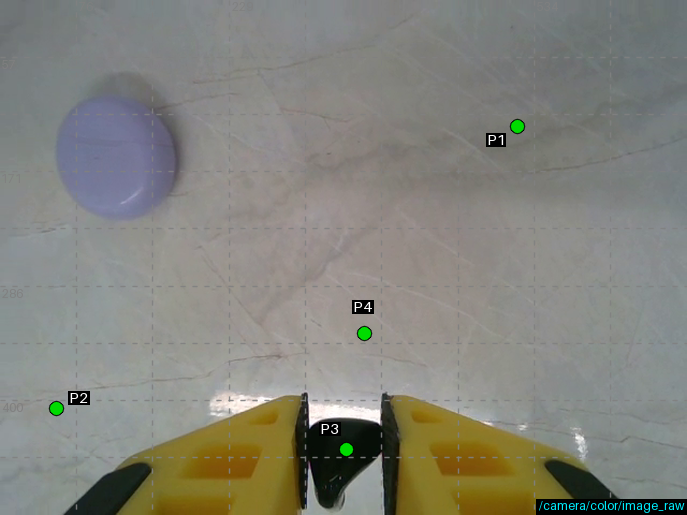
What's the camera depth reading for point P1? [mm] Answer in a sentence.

I'd estimate 147 mm.

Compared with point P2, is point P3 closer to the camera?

Yes.

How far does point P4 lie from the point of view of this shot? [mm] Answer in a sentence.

The camera is 172 mm from point P4.

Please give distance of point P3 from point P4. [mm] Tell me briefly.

About 83 mm.

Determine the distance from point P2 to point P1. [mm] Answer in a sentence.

I get 252 mm.

